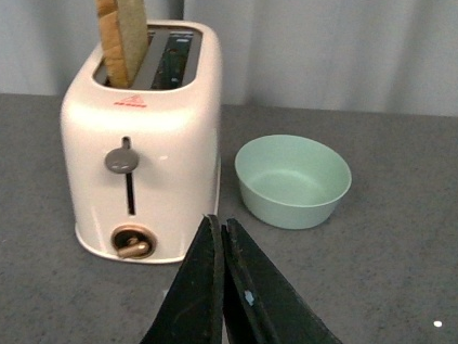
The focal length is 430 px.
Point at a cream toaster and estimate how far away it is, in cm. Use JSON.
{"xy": [141, 148], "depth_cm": 31.2}
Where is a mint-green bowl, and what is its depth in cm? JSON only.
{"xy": [292, 180], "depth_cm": 50.6}
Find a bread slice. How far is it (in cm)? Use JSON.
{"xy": [121, 23], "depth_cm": 35.4}
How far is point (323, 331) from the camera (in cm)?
6.5
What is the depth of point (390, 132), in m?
0.612
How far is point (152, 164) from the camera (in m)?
0.320
